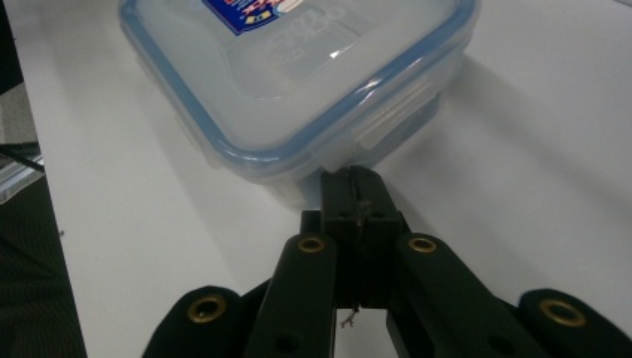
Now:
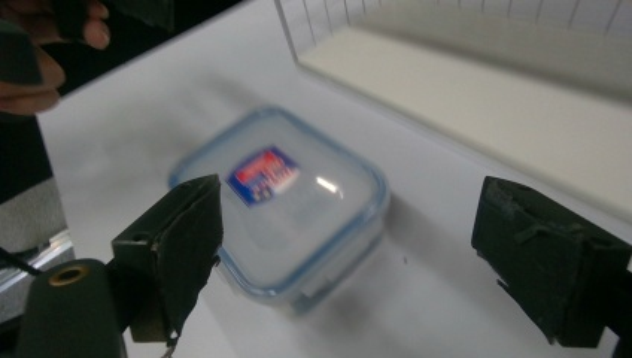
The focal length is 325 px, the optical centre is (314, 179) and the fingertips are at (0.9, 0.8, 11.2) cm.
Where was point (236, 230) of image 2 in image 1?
[212, 67]
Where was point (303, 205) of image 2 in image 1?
[327, 27]
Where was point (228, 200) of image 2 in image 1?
[200, 23]
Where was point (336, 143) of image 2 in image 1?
out of view
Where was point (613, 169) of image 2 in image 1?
out of view
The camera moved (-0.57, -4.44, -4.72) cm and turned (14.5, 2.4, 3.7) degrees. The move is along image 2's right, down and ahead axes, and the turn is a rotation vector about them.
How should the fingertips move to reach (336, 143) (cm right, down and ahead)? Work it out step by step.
Same point in image 1: out of view, so can't triangulate
Depth ~ 19.0 cm
Right of the camera = (x - centre x) * depth / focal length = (336 - 314) * 19.0 / 325 = 1.3 cm
Down from the camera = (y - centre y) * depth / focal length = (143 - 179) * 19.0 / 325 = -2.1 cm
Offset = (right, down, depth) - fingertips = (1.3, -2.1, 19.0) - (0.9, 0.8, 11.2) = (0.4, -2.9, 7.8) cm
Between the fingers? no
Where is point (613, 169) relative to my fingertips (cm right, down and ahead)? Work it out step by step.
Same point in image 1: out of view, so can't triangulate
Depth ~ 17.8 cm
Right of the camera ~ 16.6 cm
Down from the camera ~ -0.6 cm
Offset = (right, down, depth) - fingertips = (16.6, -0.6, 17.8) - (0.9, 0.8, 11.2) = (15.7, -1.4, 6.6) cm
Between the fingers? no
